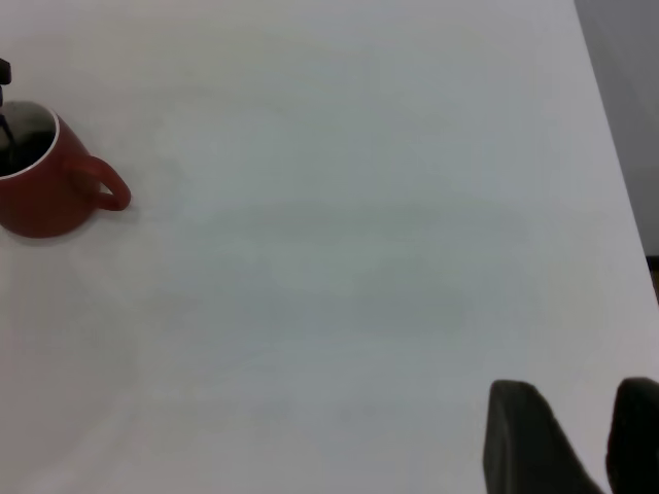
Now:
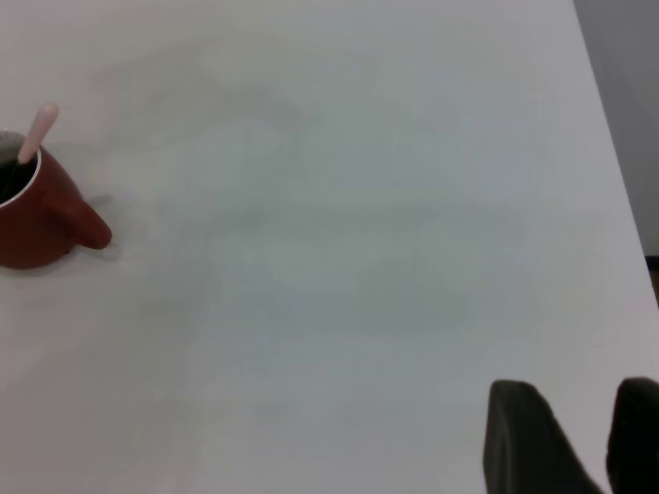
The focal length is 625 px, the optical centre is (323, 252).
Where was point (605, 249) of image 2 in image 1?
[605, 250]
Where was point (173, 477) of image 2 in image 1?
[171, 476]
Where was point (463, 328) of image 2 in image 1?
[463, 329]
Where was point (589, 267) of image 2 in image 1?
[589, 267]
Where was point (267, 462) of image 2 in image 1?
[265, 462]
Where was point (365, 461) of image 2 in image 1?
[363, 461]
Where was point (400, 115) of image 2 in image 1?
[399, 115]
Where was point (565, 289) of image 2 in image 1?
[565, 290]
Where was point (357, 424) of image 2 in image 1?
[356, 424]
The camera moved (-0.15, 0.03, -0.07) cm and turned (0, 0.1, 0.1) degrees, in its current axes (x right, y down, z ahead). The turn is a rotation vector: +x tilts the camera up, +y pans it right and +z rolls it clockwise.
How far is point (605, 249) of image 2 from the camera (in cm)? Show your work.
In image 1: (605, 250)
Lens distortion: small
Corrected for the turn = (605, 250) rotated by (0, -0.1, -0.1) degrees = (604, 250)
Disparity in x = 604 - 605 = -1 px, too small to triangulate
Depth by eye: about 53.4 cm
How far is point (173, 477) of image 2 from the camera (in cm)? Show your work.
In image 1: (171, 476)
Lens distortion: small
Corrected for the turn = (171, 476) rotated by (0, -0.1, -0.1) degrees = (170, 476)
Disparity in x = 170 - 173 = -3 px, too small to triangulate
Depth by eye: about 44.4 cm
